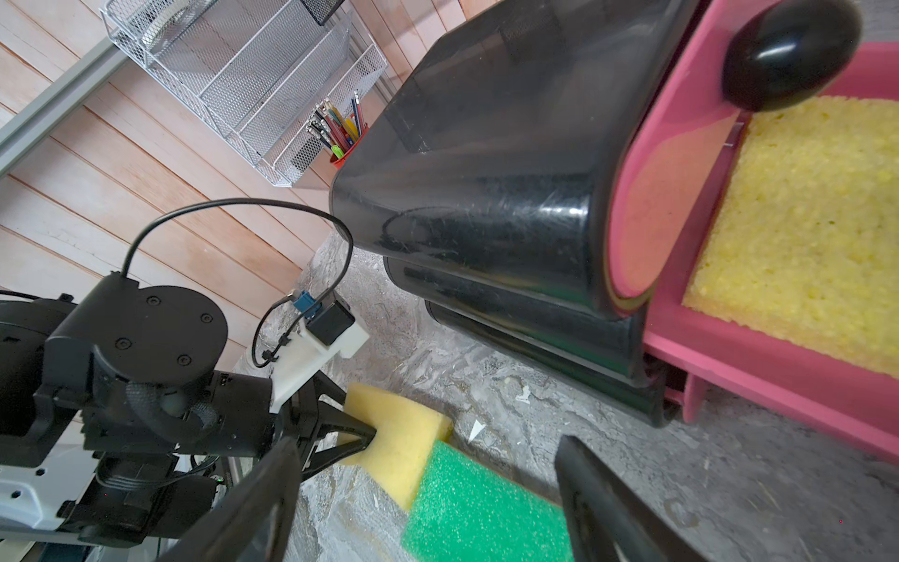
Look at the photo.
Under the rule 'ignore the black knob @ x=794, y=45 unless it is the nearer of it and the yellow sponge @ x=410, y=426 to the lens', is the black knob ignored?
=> no
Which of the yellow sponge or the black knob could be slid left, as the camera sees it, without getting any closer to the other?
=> the yellow sponge
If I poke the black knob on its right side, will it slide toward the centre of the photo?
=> yes
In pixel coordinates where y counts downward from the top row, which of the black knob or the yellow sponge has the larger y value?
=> the yellow sponge
